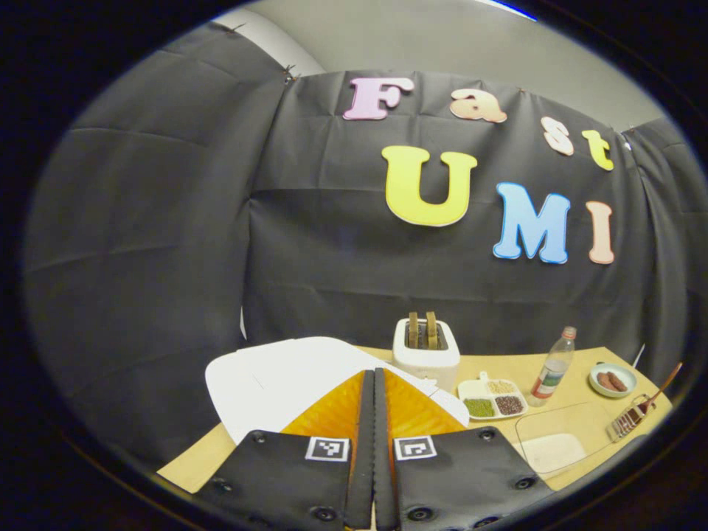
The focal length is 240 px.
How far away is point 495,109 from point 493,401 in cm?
117.4

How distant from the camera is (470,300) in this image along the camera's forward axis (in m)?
0.776

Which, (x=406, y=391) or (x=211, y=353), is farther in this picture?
(x=211, y=353)

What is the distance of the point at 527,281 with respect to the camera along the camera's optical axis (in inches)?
28.33

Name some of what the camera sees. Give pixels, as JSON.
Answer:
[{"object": "rice cooker", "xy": [280, 380]}]

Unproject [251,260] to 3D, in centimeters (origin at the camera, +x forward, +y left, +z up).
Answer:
(93.0, 43.3, 2.4)

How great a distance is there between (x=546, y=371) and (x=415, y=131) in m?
0.985

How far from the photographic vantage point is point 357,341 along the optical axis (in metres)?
0.895

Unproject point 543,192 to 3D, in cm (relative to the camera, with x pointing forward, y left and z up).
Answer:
(67.0, -74.9, 33.7)

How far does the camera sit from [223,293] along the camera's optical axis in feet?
2.771

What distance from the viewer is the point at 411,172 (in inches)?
30.06

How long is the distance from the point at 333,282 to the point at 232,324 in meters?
0.500

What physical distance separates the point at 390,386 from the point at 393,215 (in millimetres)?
736

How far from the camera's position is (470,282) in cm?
76.7

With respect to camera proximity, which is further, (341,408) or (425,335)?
(425,335)

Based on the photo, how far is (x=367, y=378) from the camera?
0.439 ft

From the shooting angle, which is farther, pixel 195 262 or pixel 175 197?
pixel 195 262

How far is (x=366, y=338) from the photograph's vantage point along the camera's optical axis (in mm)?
884
